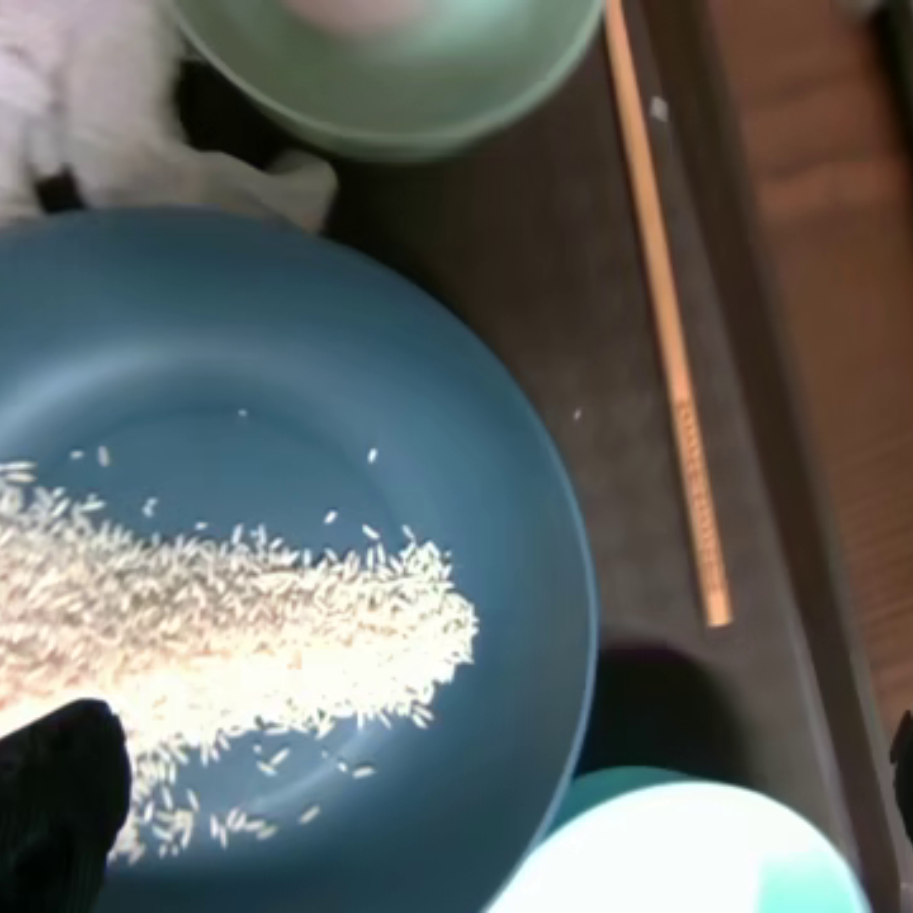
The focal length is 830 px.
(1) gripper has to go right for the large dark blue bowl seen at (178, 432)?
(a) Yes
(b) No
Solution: (b) No
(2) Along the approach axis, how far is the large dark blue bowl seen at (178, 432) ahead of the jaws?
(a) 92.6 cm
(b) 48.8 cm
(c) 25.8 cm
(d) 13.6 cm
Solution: (d) 13.6 cm
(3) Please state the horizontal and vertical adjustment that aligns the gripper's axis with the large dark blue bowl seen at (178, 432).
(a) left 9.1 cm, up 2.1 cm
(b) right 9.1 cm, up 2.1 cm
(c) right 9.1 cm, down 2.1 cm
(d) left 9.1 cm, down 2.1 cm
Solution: (d) left 9.1 cm, down 2.1 cm
